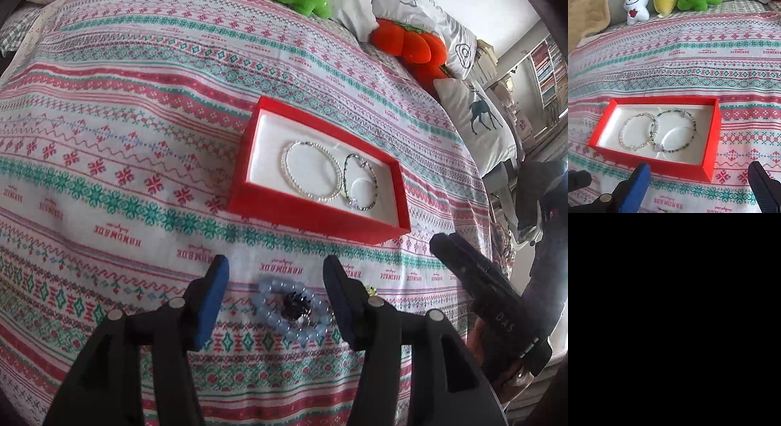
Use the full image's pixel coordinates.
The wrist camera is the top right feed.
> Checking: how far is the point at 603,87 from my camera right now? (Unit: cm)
37.3 centimetres
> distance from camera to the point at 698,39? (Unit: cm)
37.2 centimetres
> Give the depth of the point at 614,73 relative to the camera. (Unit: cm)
40.2 centimetres
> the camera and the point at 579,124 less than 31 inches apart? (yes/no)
yes
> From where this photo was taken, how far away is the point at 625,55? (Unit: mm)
459 millimetres
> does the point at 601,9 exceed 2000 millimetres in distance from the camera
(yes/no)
no
